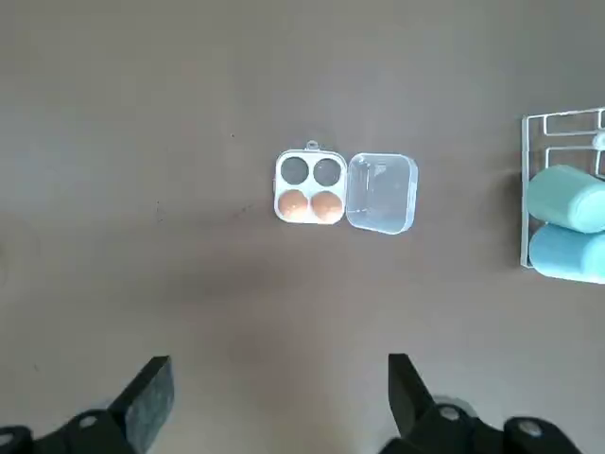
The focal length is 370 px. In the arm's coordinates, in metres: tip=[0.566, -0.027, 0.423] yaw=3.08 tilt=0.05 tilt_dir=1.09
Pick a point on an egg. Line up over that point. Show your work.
Egg: at (326, 203)
Where the gripper would land: (304, 224)
Offset right in the image ≈ 0.032 m
Offset up in the image ≈ 0.030 m
Image right, in the arm's axes = (cos(yaw), sin(yaw)) = (cos(3.08), sin(3.08)) = (-0.998, 0.062)
Image up, in the arm's axes = (-sin(yaw), cos(yaw)) = (-0.062, -0.998)
Move = offset right · image right + offset up · image up = 0.032 · (-0.998, 0.062) + 0.030 · (-0.062, -0.998) = (-0.034, -0.028) m
New position = tip + move = (0.566, -0.027) + (-0.034, -0.028) = (0.532, -0.055) m
Length of the move = √((-0.034)² + (-0.028)²) = 0.044 m
Lined up to begin with (within 0.02 m)? 0.044 ≥ 0.02, so no
